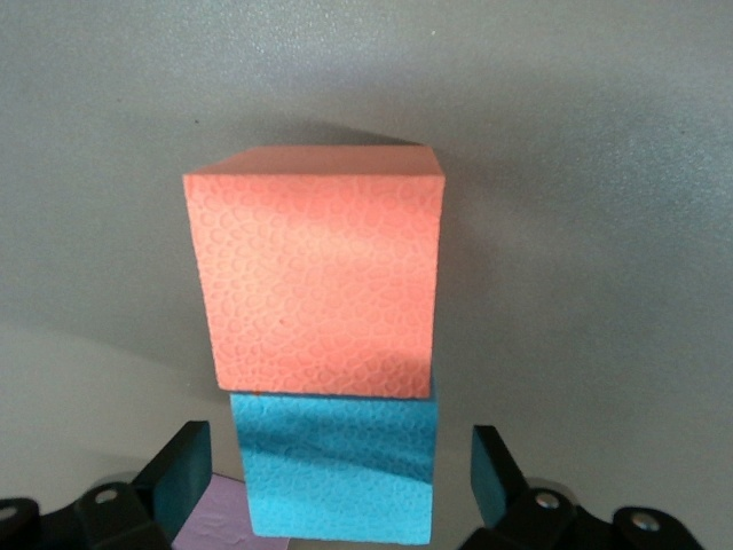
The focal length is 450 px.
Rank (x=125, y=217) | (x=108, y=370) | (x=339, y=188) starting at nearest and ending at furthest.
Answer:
(x=339, y=188)
(x=125, y=217)
(x=108, y=370)

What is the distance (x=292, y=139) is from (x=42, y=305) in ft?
0.439

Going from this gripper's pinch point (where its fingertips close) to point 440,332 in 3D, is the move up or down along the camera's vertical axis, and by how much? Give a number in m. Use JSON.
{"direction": "up", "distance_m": 0.041}

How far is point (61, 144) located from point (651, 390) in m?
0.252

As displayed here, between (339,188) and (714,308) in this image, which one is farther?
(714,308)

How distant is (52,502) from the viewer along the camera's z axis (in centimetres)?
24.0

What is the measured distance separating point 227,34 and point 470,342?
0.466 feet

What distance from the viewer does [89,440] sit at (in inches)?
8.64

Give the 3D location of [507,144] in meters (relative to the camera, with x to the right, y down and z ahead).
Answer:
(0.047, -0.046, 0.150)

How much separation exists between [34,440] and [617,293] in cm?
28.0

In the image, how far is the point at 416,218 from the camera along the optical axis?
0.100m

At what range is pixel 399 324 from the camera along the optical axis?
0.112 m

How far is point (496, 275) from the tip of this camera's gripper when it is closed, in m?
0.087

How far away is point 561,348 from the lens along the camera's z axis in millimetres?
180

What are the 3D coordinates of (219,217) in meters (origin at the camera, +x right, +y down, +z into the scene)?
(-0.035, -0.015, 0.104)

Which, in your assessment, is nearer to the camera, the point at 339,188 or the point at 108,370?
the point at 339,188

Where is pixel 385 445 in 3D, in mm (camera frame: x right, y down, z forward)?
(4, 48, 129)

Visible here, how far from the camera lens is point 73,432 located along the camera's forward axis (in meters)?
0.218

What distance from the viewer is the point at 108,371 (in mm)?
202

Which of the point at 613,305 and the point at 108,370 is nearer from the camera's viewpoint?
the point at 613,305

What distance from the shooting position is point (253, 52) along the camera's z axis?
144 mm

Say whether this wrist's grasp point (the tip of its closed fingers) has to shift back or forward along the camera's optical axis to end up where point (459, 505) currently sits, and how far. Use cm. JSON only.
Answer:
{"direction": "forward", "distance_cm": 5.5}

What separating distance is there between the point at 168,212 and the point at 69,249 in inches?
1.87

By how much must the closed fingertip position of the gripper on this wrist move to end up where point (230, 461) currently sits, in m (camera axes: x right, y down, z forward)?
(-0.059, 0.027, 0.054)

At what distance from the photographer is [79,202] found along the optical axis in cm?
17.0

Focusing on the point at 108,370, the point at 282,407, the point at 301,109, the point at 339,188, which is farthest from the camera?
the point at 108,370

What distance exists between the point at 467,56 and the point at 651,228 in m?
0.089
